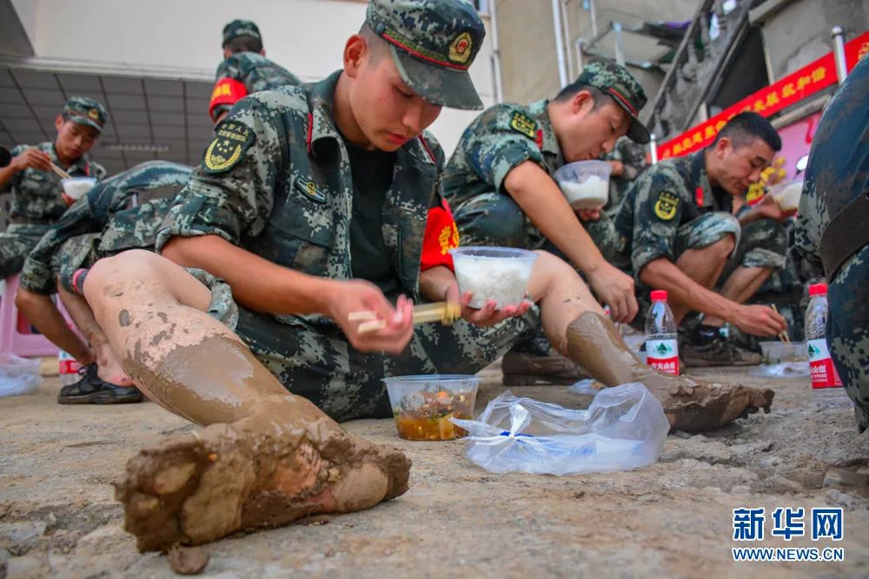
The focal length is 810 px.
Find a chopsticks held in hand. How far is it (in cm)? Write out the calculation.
Location: (419, 316)
Endpoints: (348, 319), (461, 310)
Span in the image = √((461 − 348)² + (319 − 310)²) = 113 px
True span ≈ 13.8 cm
Distance = focal length × true span / span in the image = 810 × 13.8 / 113 = 98.9 cm
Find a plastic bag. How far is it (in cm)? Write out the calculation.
Location: (568, 434)
Endpoints: (467, 441), (669, 427)
Span in the image = √((669 − 467)² + (441 − 427)²) = 202 px
True span ≈ 23.4 cm
Distance = focal length × true span / span in the image = 810 × 23.4 / 202 = 93.8 cm
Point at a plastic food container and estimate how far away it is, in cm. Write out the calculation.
Location: (431, 404)
Endpoints: (392, 409), (475, 399)
Span in the image = √((475 − 392)² + (409 − 399)²) = 84 px
True span ≈ 11.6 cm
Distance = focal length × true span / span in the image = 810 × 11.6 / 84 = 111.9 cm
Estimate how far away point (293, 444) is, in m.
0.710
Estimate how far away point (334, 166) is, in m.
1.176
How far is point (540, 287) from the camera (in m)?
1.265
